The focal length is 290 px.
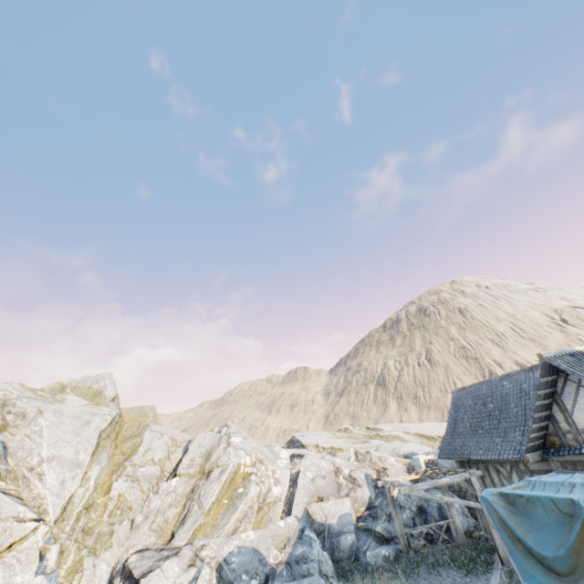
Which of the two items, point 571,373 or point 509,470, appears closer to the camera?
point 571,373

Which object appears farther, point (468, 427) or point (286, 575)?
point (468, 427)

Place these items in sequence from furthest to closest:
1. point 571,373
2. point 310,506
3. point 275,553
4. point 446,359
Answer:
point 446,359, point 310,506, point 275,553, point 571,373

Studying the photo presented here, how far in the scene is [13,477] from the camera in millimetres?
13797

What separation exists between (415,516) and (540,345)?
66555 mm

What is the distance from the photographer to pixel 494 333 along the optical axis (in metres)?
71.5

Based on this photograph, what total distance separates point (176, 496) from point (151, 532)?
1829mm

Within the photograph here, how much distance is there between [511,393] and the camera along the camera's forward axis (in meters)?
13.0

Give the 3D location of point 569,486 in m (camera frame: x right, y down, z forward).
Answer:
(7.17, 5.03, 7.54)

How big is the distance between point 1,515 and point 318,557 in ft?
43.7

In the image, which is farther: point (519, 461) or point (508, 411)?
point (508, 411)

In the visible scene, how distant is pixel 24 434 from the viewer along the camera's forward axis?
15.4m

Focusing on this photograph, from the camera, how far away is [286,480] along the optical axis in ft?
56.2

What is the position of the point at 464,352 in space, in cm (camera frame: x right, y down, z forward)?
(4123, 1455, 7000)

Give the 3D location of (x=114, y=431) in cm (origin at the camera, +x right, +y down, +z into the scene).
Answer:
(-1161, 911, 1911)

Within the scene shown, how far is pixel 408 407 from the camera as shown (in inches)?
2554

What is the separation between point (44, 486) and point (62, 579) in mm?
3818

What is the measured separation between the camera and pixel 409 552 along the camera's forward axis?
42.6 feet

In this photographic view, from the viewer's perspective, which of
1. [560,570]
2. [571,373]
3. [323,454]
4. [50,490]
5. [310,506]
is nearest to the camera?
[560,570]

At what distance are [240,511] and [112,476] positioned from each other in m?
7.76

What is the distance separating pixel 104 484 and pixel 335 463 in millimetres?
13882

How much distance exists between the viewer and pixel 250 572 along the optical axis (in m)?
11.8

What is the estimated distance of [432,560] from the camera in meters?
12.0
